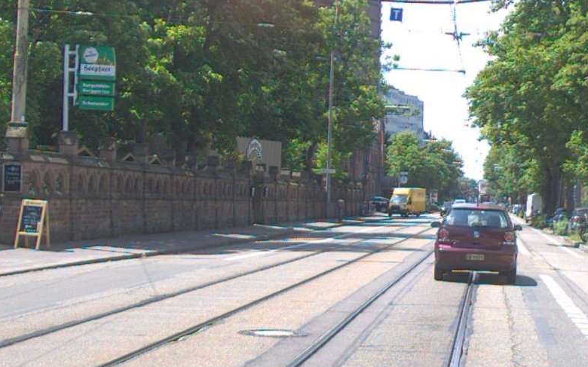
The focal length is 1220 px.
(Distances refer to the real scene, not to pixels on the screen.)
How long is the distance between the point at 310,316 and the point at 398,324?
4.20 feet

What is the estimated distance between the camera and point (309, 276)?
2420 centimetres

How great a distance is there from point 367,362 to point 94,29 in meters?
26.4

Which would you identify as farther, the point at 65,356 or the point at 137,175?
the point at 137,175

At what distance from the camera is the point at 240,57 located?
65.8 m

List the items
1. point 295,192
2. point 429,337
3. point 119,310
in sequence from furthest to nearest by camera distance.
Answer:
point 295,192 > point 119,310 > point 429,337

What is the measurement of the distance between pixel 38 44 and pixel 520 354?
28.0 metres

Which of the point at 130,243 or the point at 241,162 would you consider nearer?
the point at 130,243

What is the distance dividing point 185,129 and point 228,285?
3653 cm

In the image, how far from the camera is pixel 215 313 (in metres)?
16.2

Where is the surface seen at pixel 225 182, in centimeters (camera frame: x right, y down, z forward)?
(-291, -3, 5332)

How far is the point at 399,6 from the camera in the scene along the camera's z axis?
31.2 meters

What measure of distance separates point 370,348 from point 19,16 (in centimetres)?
2756

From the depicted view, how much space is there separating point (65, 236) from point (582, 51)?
1696cm

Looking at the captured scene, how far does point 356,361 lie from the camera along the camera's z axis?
11.4 metres

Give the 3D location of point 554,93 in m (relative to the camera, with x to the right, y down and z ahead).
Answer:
(10.27, -3.41, 47.44)

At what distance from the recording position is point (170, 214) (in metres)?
44.3

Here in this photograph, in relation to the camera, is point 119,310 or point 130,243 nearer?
point 119,310

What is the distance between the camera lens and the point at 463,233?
22596 millimetres

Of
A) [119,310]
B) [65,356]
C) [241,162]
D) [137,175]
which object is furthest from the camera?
[241,162]

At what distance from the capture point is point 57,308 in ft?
54.1

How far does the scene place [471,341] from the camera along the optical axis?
13268 mm

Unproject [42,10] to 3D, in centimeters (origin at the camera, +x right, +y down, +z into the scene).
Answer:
(-734, -487, 3757)
